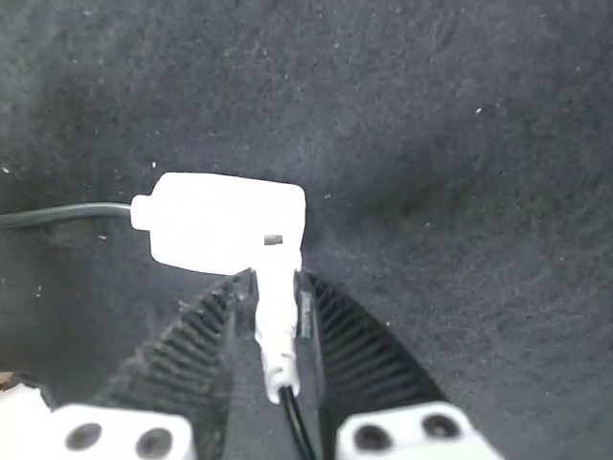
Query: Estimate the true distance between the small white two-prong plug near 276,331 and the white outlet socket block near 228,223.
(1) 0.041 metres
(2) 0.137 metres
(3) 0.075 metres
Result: 1
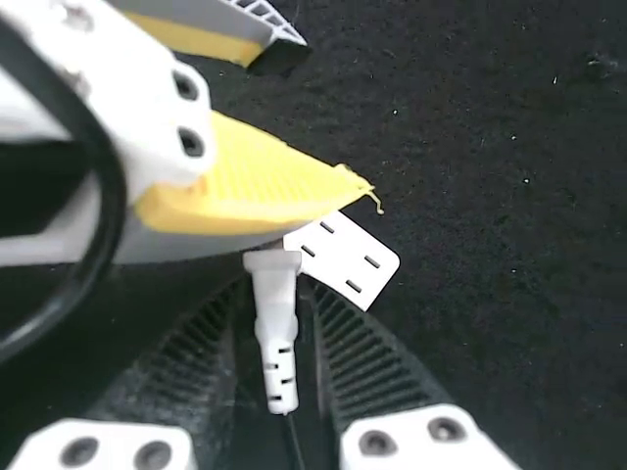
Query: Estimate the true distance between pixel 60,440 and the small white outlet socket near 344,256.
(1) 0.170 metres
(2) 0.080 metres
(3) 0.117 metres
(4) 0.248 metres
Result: 3
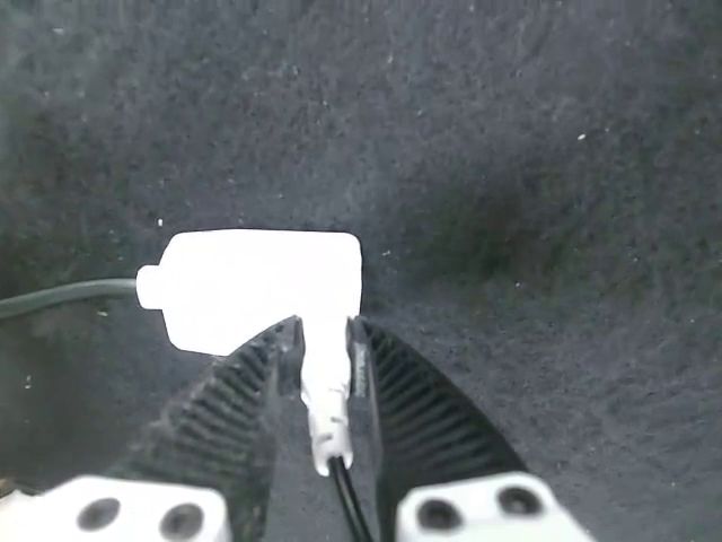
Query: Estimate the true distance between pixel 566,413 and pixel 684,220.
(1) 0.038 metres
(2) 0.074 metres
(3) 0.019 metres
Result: 2
